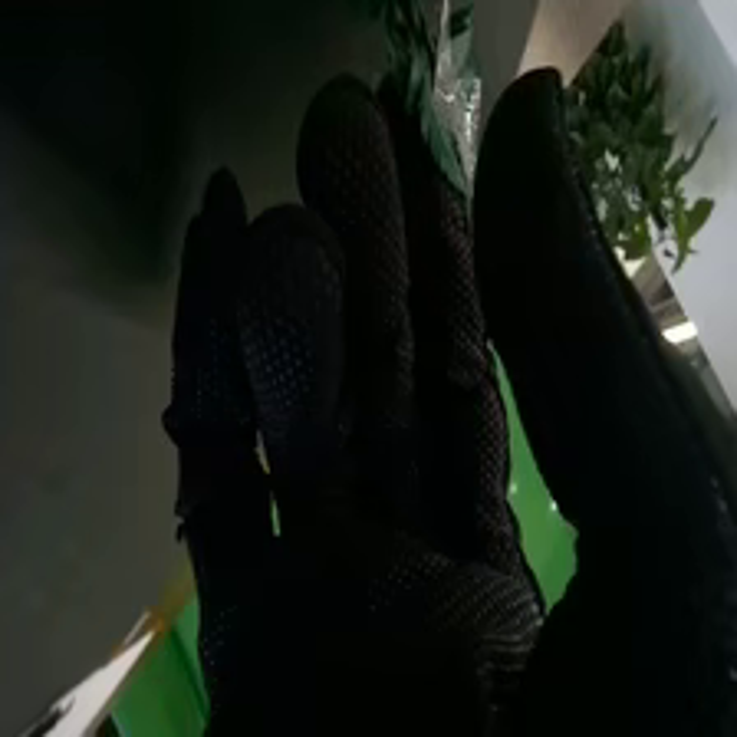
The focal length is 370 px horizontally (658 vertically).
* **the spot at pixel column 47, row 567 depth from viewpoint:** 178 mm.
* **camera distance difference the spot at pixel column 97, row 610 vs the spot at pixel column 44, row 580:** 69 mm.
* **camera range to the spot at pixel column 551, row 44:** 223 mm.
* **Euclidean the spot at pixel column 57, row 682–the spot at pixel column 87, row 653:** 18 mm.
* **the spot at pixel column 87, row 653 depth:** 283 mm.
* **the spot at pixel column 57, row 682 camera distance:** 272 mm.
* **the spot at pixel column 47, row 567 / the spot at pixel column 97, row 610 distance:** 89 mm.
